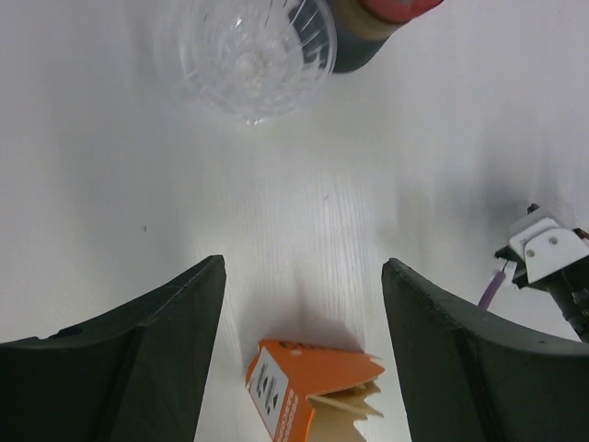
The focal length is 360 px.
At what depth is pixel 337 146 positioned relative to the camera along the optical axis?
367 millimetres

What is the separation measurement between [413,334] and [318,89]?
29.7 cm

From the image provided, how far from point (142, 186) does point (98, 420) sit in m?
0.28

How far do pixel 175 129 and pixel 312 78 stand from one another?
0.456 feet

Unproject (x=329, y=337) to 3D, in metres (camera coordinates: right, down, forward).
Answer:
(0.033, 0.126, 0.391)

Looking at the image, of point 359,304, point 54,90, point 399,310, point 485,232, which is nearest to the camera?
point 399,310

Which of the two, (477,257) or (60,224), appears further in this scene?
(477,257)

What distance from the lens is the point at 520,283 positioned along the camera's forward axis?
1.168 ft

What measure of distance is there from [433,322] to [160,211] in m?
0.28

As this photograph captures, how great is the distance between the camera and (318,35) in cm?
29.0

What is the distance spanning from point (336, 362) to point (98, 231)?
23.9 cm

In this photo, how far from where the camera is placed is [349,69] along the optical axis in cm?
35.0

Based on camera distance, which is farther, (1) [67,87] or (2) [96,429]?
(1) [67,87]

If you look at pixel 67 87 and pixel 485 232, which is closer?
pixel 67 87

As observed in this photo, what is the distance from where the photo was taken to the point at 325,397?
0.28 metres

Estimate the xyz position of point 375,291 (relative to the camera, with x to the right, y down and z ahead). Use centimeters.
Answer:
(8.5, 7.8, 40.1)

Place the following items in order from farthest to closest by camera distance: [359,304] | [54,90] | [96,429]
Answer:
1. [359,304]
2. [54,90]
3. [96,429]

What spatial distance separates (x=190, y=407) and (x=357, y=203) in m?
0.30

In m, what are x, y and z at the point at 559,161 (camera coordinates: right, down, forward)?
(0.337, -0.078, 0.461)

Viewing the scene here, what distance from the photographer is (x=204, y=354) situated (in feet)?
0.40

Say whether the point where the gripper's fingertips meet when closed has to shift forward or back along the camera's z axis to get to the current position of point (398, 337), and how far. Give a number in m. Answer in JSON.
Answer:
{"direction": "back", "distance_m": 0.027}

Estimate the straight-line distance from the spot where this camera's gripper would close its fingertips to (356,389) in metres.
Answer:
0.19

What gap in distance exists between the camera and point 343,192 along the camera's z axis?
0.38m

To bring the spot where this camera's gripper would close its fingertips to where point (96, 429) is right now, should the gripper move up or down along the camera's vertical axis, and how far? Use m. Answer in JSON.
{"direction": "down", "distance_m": 0.019}

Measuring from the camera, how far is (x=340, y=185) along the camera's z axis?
373 mm

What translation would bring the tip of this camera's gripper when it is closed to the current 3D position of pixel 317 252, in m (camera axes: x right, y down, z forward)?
(0.018, 0.013, 0.225)

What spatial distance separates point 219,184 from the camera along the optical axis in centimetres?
33.6
